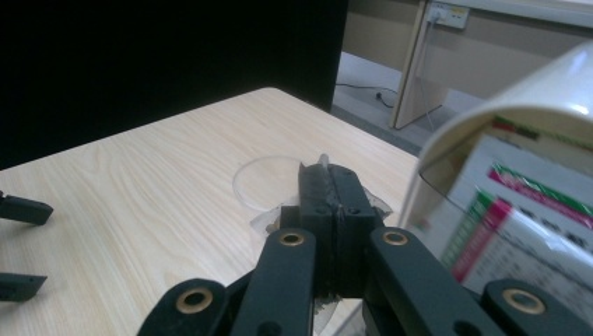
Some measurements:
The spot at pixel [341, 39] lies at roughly 127cm from the camera.
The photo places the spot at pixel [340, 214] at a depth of 8cm.
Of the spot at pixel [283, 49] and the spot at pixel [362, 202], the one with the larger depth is the spot at pixel [283, 49].
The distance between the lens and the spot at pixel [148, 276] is 28cm.
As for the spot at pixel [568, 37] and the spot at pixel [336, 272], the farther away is the spot at pixel [568, 37].
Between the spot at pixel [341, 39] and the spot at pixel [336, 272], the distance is 133cm.
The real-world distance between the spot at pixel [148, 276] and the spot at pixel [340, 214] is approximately 26cm.
